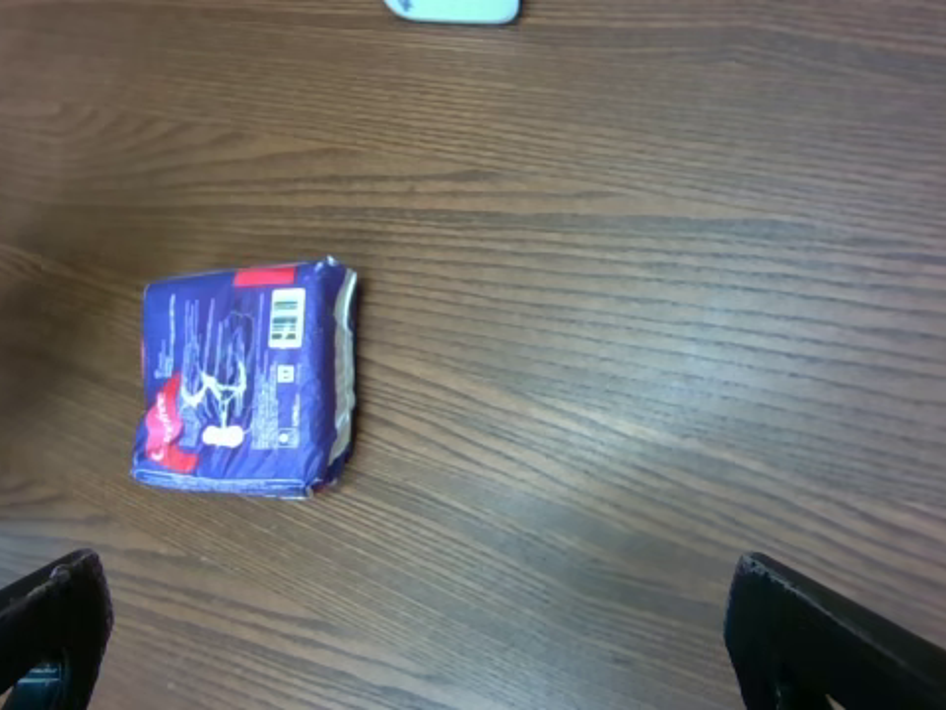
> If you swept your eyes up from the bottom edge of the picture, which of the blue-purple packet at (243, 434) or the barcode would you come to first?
the blue-purple packet
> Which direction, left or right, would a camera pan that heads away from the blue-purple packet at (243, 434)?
right
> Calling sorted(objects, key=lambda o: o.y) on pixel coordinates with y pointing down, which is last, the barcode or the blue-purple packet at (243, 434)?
the blue-purple packet
